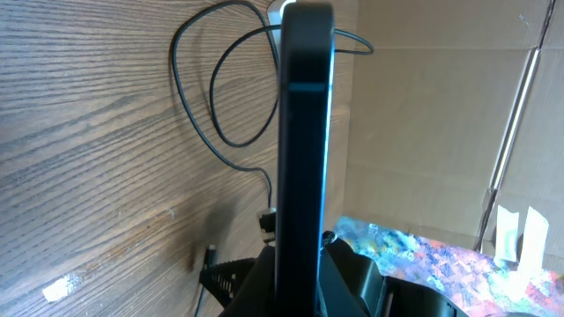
nearest to cam (the surface at x=359, y=182|the surface at x=417, y=35): the surface at x=417, y=35
cardboard wall (x, y): x=423, y=114
the surface at x=417, y=94 camera range: 82.8 centimeters
